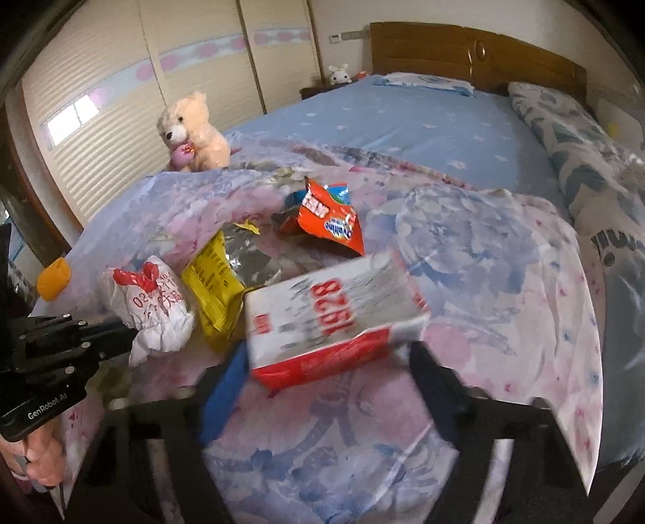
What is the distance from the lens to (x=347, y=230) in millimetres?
168

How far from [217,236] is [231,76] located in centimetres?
183.3

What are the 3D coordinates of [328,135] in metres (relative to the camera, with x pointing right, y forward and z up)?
(0.001, 0.597, 0.383)

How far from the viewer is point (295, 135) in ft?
2.076

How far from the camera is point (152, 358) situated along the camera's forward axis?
141 mm

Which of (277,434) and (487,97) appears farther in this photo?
(487,97)

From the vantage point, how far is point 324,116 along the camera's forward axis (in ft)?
2.489

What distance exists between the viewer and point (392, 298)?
0.113 m

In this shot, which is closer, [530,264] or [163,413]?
[163,413]

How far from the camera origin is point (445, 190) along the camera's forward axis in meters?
0.214

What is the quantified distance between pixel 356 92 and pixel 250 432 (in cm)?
147.4

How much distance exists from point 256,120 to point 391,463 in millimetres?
1082

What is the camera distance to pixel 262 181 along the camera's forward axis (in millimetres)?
281

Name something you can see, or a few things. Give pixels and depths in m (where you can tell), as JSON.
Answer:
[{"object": "yellow packet", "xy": [213, 290], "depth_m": 0.130}, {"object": "slatted wardrobe", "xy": [133, 108]}, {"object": "red-and-white carton", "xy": [338, 310], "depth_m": 0.115}, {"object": "orange snack bag", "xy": [331, 222], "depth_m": 0.162}]

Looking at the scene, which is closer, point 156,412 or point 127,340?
point 156,412

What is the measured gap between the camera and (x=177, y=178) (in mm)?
374

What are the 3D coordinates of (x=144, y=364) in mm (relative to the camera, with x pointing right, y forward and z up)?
(-136, 138, -65)

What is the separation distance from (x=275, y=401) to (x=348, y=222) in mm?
125
